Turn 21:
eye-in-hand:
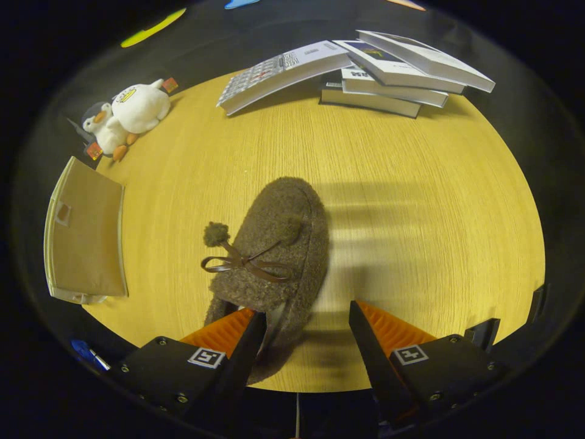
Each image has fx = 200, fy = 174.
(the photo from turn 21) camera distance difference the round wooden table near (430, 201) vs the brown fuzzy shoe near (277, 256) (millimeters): 50
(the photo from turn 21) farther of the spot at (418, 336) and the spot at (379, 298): spot at (379, 298)
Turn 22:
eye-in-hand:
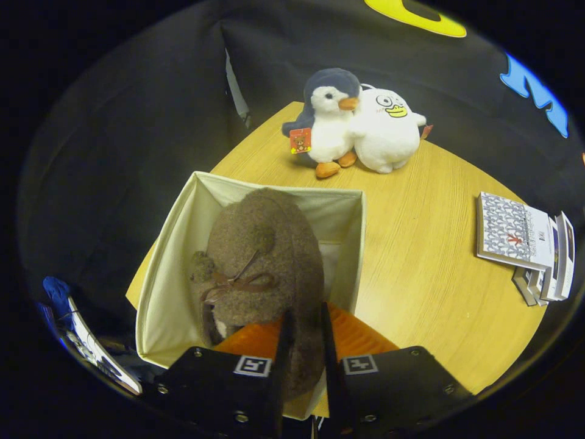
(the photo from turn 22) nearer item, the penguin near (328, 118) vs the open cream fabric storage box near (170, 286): open cream fabric storage box
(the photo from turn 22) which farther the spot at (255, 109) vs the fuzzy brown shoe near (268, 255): spot at (255, 109)
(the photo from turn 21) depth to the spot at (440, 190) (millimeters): 204
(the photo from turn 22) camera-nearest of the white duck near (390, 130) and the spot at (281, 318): spot at (281, 318)
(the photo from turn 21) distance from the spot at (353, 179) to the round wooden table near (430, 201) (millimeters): 104
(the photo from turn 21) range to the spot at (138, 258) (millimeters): 272
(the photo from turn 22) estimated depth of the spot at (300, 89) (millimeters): 561
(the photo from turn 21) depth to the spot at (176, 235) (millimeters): 264
